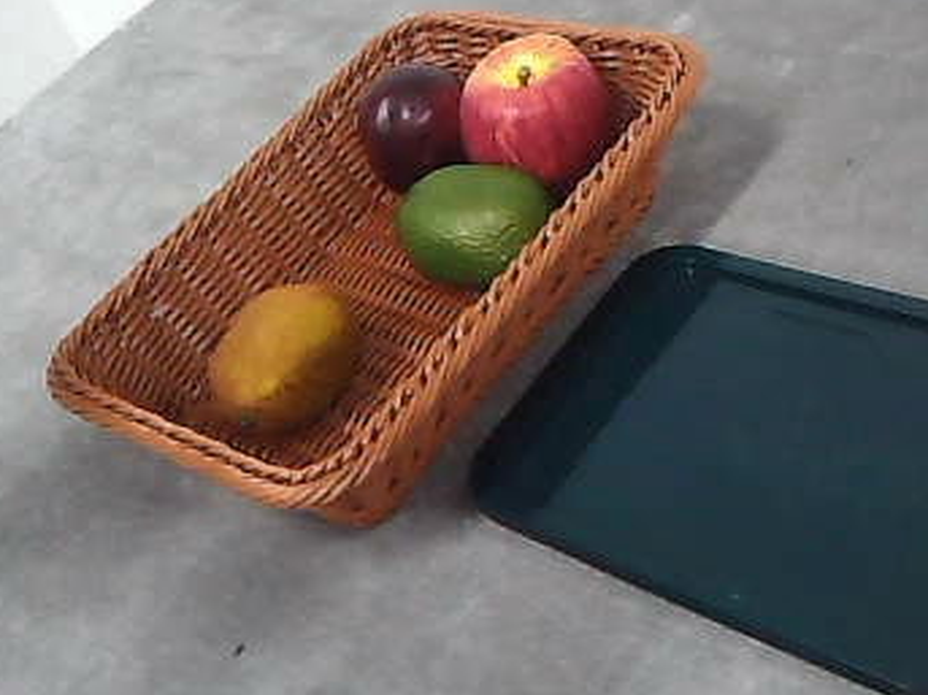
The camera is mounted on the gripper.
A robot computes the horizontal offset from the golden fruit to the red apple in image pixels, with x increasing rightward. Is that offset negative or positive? positive
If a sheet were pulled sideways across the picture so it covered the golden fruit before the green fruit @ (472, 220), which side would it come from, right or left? left
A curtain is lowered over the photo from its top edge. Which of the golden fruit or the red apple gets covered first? the red apple
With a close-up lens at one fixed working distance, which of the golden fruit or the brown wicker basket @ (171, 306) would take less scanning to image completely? the golden fruit
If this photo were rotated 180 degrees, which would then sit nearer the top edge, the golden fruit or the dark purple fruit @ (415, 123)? the golden fruit
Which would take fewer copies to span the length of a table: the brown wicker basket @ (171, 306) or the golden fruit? the brown wicker basket
